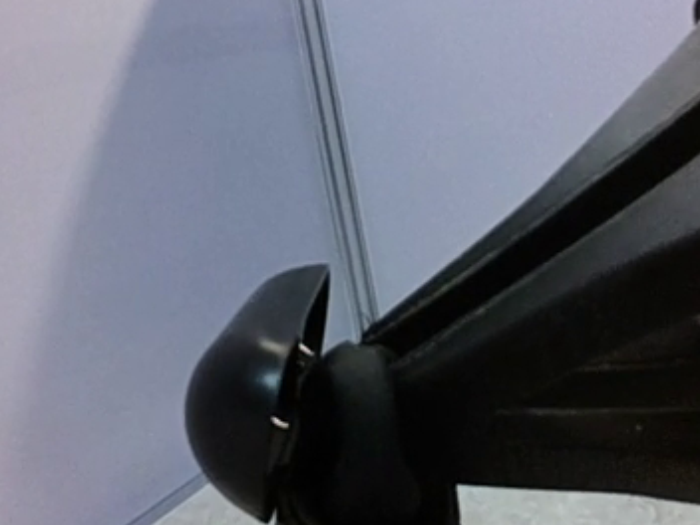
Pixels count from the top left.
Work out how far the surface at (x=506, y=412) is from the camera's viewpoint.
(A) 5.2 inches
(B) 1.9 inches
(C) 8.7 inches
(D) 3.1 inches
(D) 3.1 inches
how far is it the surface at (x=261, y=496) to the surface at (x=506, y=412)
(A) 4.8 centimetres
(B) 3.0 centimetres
(B) 3.0 centimetres
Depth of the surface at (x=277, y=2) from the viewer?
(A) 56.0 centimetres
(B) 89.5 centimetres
(B) 89.5 centimetres
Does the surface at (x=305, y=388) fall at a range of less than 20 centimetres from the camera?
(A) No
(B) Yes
(B) Yes
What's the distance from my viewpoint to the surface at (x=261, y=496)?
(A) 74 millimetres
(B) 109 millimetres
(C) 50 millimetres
(A) 74 millimetres
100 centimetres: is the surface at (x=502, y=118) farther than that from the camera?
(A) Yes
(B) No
(B) No
